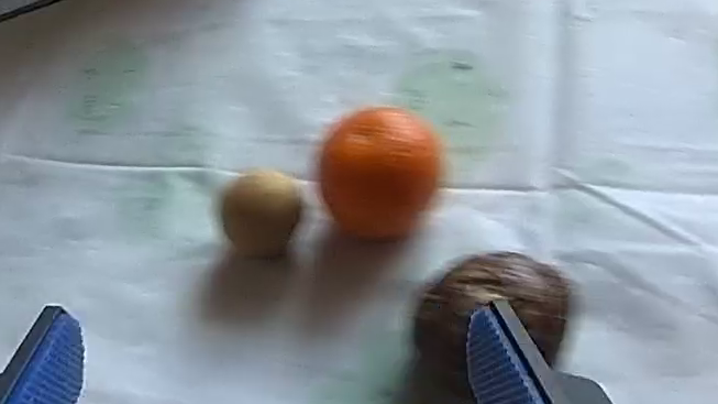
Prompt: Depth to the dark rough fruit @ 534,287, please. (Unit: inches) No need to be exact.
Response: The camera is 6 inches from the dark rough fruit @ 534,287.

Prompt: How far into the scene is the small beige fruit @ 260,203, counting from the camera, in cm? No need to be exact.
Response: Roughly 20 centimeters.

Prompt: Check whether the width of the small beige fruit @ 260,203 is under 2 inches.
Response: Yes.

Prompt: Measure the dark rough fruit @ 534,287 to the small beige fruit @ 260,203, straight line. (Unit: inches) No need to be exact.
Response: About 3 inches.

